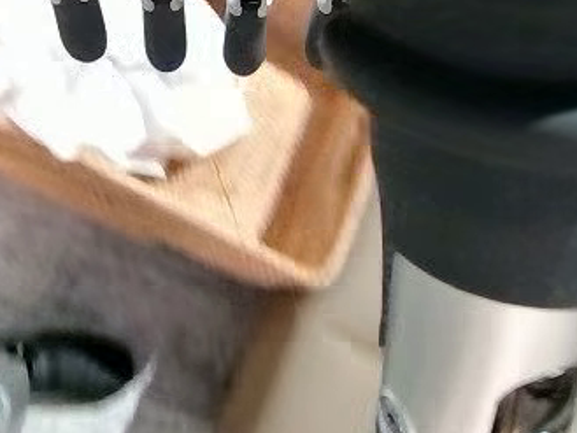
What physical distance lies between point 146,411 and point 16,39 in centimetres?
38.7

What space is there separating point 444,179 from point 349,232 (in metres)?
0.371

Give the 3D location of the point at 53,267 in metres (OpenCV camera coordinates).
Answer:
(-0.240, 0.053, 0.528)

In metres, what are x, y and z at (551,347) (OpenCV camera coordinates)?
(0.032, 0.016, 0.077)

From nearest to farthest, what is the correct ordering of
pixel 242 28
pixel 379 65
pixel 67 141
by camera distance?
pixel 379 65
pixel 242 28
pixel 67 141

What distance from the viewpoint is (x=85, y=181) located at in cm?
40.9

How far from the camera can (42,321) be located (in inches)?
20.38

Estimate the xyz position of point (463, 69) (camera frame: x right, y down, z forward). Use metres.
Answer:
(0.018, -0.015, 0.059)

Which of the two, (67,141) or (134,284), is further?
(134,284)

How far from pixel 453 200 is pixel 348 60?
20mm

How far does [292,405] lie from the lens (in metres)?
0.400

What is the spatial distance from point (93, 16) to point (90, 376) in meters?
0.439

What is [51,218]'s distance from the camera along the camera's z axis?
533 millimetres

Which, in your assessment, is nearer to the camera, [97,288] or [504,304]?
[504,304]

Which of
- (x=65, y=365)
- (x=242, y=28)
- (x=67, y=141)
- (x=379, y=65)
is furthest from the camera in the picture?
(x=65, y=365)

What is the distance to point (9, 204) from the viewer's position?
0.516 m

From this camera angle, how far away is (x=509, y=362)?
0.078 m

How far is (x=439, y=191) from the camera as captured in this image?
68 mm

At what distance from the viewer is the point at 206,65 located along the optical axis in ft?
1.486

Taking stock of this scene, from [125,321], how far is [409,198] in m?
0.530

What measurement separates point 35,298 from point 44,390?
0.286 ft

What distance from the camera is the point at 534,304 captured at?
72mm

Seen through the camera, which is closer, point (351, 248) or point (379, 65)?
point (379, 65)
